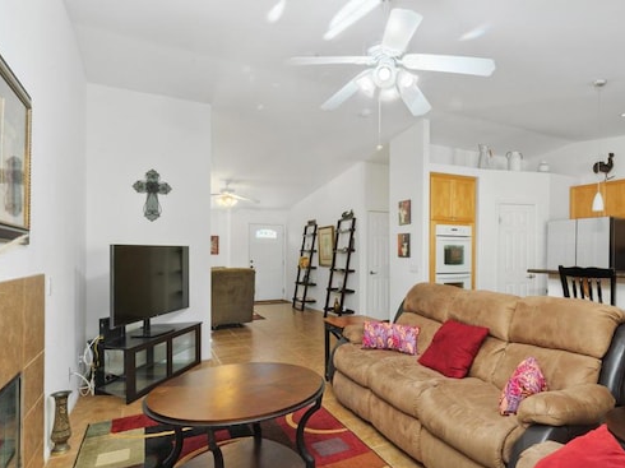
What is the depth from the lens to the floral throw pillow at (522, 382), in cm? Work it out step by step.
Edges: (498, 408), (543, 373)
Actual size across the view ~ 28.8 cm
Size in pixels = sqrt((543 - 498)**2 + (408 - 373)**2) = 57 px
Focal length ~ 400 px
Depth = focal length * actual size / size in pixels = 400 * 28.8 / 57 = 202.1 cm
